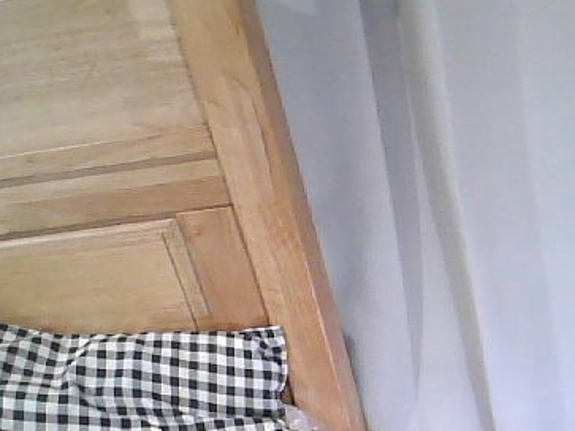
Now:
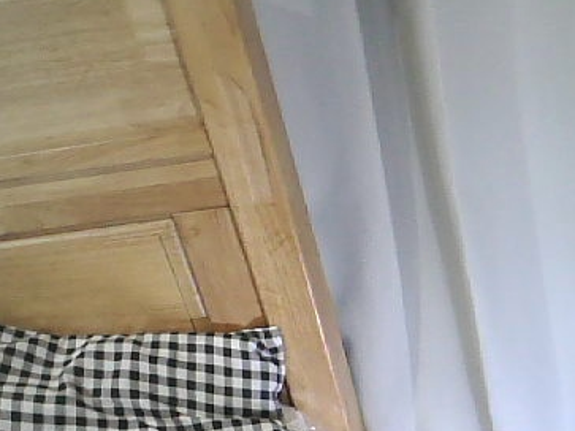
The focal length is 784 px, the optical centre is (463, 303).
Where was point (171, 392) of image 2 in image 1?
[174, 391]
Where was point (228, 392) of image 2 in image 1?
[231, 391]
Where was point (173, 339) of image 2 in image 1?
[175, 339]
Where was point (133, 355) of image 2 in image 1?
[136, 354]
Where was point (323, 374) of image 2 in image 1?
[326, 374]
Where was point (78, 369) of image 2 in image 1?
[80, 369]
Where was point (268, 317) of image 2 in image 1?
[270, 316]
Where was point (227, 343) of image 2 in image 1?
[230, 342]
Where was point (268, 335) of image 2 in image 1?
[270, 334]
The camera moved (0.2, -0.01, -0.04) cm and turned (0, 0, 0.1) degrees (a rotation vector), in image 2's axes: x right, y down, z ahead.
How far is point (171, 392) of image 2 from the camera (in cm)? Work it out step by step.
In image 1: (174, 391)
Lens distortion: small
Without the rotation = (174, 391) rotated by (0, 0, -0.1) degrees = (174, 392)
Parallax in x = 174 − 171 = 3 px, too small to triangulate
Estimated depth ≈ 86.1 cm
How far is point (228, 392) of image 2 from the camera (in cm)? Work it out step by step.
In image 1: (231, 391)
Lens distortion: small
Without the rotation = (231, 391) rotated by (0, 0, -0.1) degrees = (231, 391)
Parallax in x = 231 − 228 = 3 px, too small to triangulate
Estimated depth ≈ 86.8 cm
